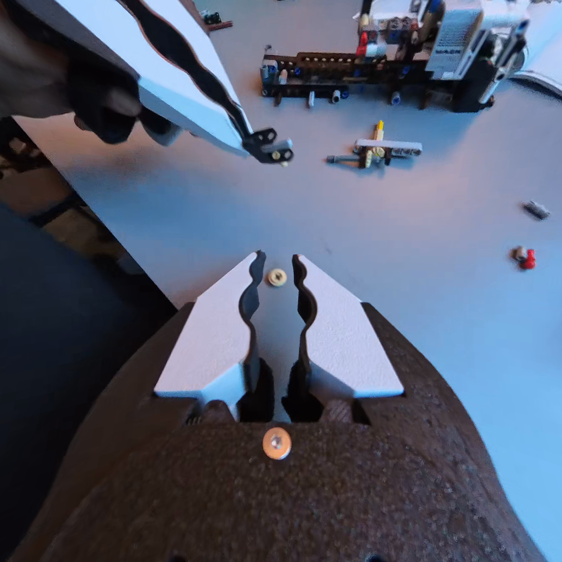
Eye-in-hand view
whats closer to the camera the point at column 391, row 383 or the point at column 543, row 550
the point at column 391, row 383

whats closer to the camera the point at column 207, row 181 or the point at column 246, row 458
the point at column 246, row 458

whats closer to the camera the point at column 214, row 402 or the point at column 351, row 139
the point at column 214, row 402

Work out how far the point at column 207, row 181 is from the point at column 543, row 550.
31.2 centimeters

